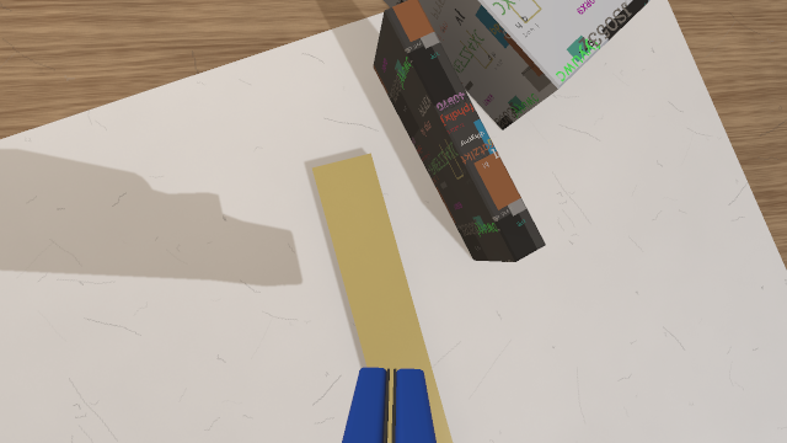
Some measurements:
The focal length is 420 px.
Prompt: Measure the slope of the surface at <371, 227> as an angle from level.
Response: 0 deg

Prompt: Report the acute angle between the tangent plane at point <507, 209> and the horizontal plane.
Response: 0 deg

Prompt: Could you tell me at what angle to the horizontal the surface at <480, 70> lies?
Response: 90 deg

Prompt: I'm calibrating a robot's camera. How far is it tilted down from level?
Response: 81 deg

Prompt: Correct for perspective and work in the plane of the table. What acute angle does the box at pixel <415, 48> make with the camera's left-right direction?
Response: 62 deg

